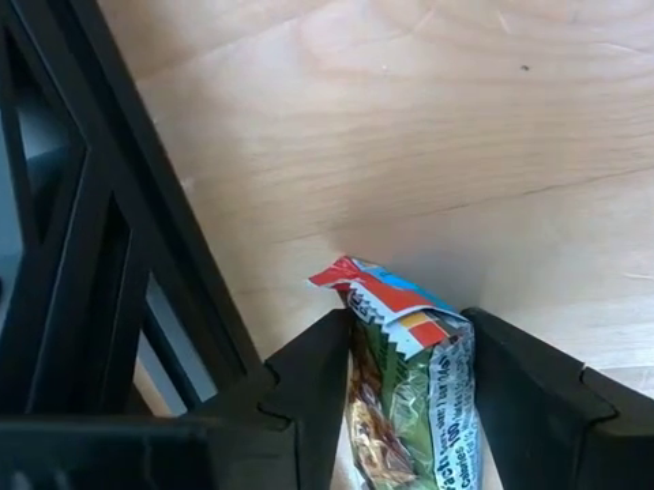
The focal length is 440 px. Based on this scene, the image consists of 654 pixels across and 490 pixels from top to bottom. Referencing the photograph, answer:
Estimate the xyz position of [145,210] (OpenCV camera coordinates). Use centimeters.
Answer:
(-4.2, -0.8, 10.5)

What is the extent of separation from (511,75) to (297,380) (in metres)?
0.07

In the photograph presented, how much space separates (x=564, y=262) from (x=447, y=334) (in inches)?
1.17

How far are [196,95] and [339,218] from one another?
0.04 metres

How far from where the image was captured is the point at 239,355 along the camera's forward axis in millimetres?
122

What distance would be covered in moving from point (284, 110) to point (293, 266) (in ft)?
0.12

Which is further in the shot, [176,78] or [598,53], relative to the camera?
[176,78]

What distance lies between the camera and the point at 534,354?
7.4 centimetres

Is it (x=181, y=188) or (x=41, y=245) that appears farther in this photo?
(x=181, y=188)

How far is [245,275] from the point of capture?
0.384 feet

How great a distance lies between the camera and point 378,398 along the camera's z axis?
0.10 m

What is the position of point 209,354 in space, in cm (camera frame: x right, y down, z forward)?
(-3.0, 2.8, 11.5)

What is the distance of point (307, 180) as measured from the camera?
0.10 meters

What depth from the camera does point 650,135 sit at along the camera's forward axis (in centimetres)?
7.5

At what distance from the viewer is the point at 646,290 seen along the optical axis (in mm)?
87

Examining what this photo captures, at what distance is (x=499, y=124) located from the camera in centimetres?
8.3

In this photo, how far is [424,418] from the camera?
91 mm

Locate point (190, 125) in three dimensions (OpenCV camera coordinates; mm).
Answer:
(-31, -28, 104)

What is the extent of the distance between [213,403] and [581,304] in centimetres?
7.8

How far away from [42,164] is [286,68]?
2.06 inches
